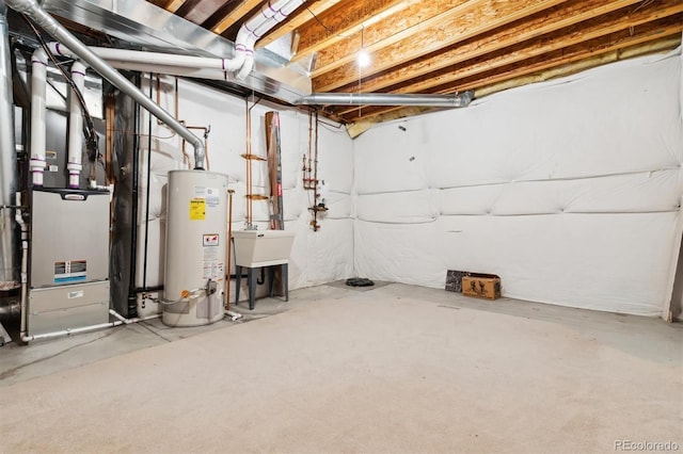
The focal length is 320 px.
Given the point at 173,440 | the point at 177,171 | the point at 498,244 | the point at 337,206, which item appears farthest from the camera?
the point at 337,206

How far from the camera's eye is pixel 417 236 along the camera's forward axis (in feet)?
15.4

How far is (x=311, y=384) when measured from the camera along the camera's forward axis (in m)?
1.79

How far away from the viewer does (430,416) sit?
1.49 m

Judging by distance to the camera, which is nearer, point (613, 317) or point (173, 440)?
point (173, 440)

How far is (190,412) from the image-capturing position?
1.50 metres

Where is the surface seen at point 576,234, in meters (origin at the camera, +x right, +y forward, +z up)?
(2.57, 3.47, -0.09)

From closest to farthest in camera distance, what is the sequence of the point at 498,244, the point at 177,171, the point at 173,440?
the point at 173,440 → the point at 177,171 → the point at 498,244

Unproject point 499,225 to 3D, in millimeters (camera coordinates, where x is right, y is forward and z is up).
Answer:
(1988, 3990, 20)

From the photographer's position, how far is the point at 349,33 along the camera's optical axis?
112 inches

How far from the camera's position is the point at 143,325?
9.31ft

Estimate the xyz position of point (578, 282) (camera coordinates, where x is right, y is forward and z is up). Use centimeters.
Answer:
(259, 347, -61)

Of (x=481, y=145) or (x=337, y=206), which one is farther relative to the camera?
(x=337, y=206)

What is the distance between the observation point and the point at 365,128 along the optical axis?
5.22m

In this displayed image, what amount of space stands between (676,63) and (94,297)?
5.64m

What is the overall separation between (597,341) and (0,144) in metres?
4.62

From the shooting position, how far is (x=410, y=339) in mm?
2492

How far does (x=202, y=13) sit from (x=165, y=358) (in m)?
2.76

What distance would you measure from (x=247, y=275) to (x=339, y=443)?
9.17ft

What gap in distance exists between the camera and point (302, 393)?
1.68 meters

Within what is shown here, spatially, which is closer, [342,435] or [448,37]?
[342,435]

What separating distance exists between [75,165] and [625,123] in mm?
5141

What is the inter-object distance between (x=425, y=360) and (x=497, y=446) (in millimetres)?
815
